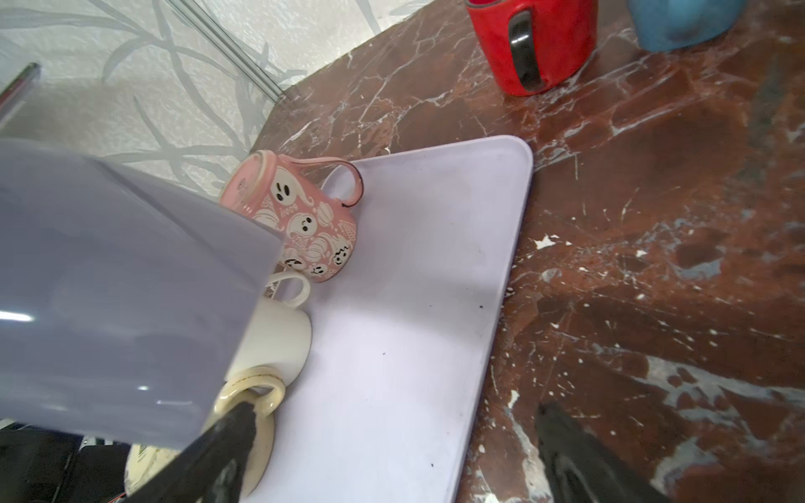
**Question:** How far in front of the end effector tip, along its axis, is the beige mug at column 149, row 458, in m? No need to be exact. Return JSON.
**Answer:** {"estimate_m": 0.07}

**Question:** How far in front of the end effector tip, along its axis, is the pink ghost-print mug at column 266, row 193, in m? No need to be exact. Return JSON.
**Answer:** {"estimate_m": 0.17}

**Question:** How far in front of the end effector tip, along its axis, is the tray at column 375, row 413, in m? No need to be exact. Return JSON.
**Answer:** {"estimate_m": 0.08}

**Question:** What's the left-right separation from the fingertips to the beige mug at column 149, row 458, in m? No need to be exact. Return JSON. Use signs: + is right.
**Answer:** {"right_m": -0.18}

